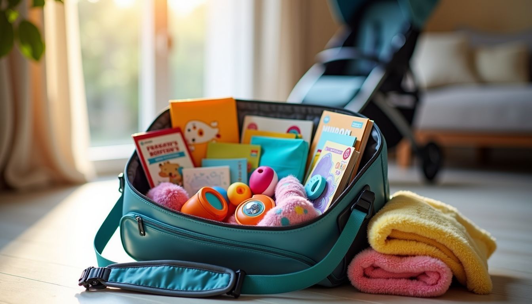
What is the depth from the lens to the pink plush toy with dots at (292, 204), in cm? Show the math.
Edges: (265, 215), (318, 215)
True size across the line of sight ≈ 10.1 cm
Size in the image = 318 − 265 = 53 px
Focal length ≈ 510 px
Distance = focal length × true size / size in the image = 510 × 10.1 / 53 = 97.2 cm
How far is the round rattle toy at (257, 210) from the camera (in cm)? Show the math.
Edges: (266, 195), (239, 224)
True size across the line of sight ≈ 8.0 cm
Size in the image = √((266 − 239)² + (224 − 195)²) = 40 px
Distance = focal length × true size / size in the image = 510 × 8.0 / 40 = 102.0 cm
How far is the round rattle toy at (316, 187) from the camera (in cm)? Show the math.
Edges: (325, 178), (307, 198)
True size across the line of sight ≈ 5.7 cm
Size in the image = √((325 − 307)² + (198 − 178)²) = 27 px
Distance = focal length × true size / size in the image = 510 × 5.7 / 27 = 107.7 cm
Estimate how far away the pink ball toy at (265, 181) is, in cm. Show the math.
Edges: (266, 166), (266, 195)
True size across the line of sight ≈ 6.7 cm
Size in the image = 195 − 166 = 29 px
Distance = focal length × true size / size in the image = 510 × 6.7 / 29 = 117.8 cm
